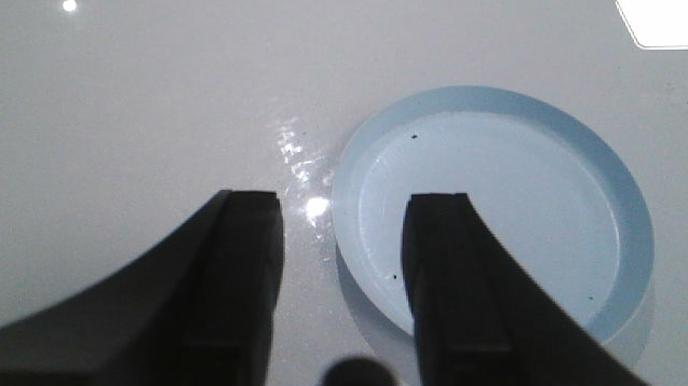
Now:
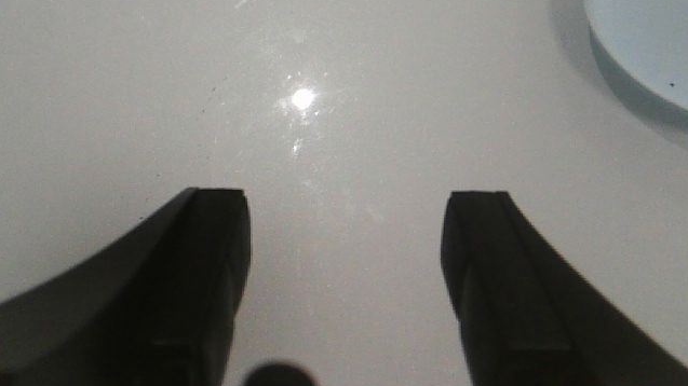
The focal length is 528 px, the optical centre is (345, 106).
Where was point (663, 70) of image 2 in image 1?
out of view
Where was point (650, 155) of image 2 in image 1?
out of view
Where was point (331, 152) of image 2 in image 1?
hidden
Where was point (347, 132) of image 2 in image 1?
hidden
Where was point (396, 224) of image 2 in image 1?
hidden
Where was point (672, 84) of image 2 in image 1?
out of view
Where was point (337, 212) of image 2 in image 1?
hidden
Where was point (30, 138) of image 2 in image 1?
[116, 135]
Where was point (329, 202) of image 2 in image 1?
hidden
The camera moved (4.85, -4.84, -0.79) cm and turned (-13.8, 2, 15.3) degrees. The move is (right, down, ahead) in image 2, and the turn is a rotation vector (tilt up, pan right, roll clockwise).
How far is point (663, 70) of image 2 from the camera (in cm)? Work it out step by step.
Match in image 1: out of view, so can't triangulate
Depth by eye ≈ 33.9 cm
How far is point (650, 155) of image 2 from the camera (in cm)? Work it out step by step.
Match in image 1: out of view, so can't triangulate
Depth by eye ≈ 31.8 cm
